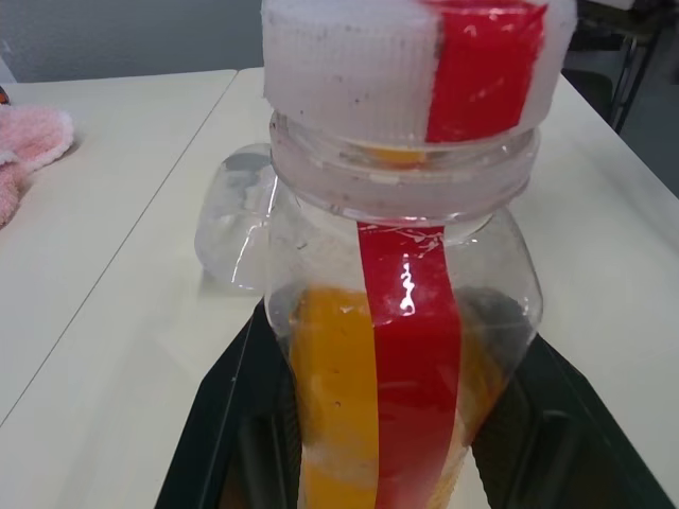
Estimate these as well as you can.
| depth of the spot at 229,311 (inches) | 10 |
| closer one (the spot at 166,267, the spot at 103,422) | spot at 103,422 |
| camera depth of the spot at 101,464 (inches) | 8 |
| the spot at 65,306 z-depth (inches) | 11 |
